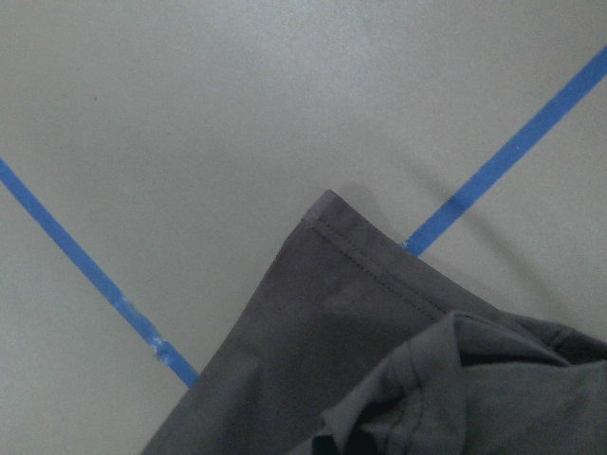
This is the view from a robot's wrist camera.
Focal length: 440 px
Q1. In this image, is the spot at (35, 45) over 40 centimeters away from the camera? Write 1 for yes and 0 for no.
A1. 0

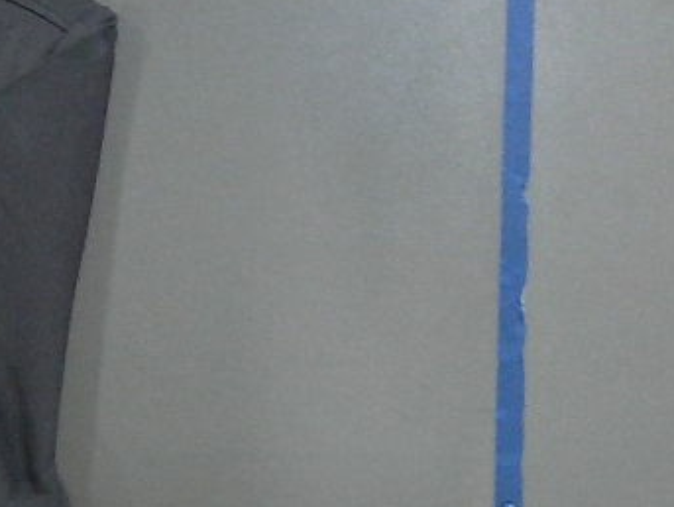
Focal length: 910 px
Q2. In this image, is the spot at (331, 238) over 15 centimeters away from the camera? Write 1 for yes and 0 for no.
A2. 1

